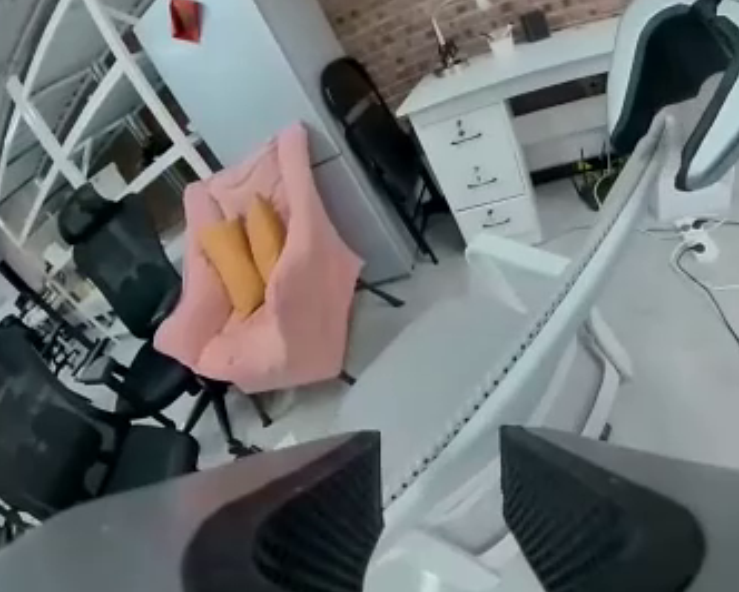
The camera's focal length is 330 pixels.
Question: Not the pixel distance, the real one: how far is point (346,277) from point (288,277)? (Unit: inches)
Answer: 13.2in

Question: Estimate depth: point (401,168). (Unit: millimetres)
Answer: 1435mm

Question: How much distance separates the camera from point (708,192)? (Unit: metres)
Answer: 0.860m

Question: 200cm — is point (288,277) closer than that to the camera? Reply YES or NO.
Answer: YES

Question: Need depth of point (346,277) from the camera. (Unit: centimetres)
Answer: 123.5cm

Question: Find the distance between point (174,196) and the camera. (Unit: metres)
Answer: 2.299m

